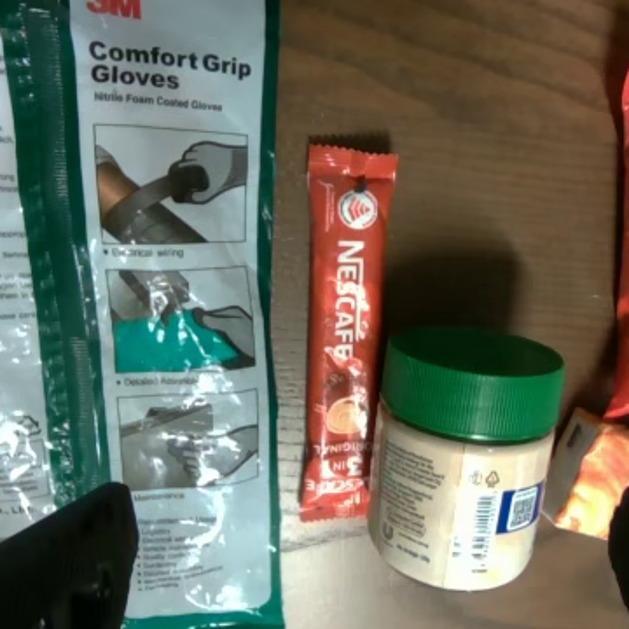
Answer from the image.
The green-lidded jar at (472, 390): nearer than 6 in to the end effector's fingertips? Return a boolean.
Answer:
True
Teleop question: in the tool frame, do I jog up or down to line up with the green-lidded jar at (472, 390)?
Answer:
Down
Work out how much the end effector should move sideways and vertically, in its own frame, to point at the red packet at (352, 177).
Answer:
0.2 in to the left, 1.0 in up
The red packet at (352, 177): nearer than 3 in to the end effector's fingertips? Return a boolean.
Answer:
False
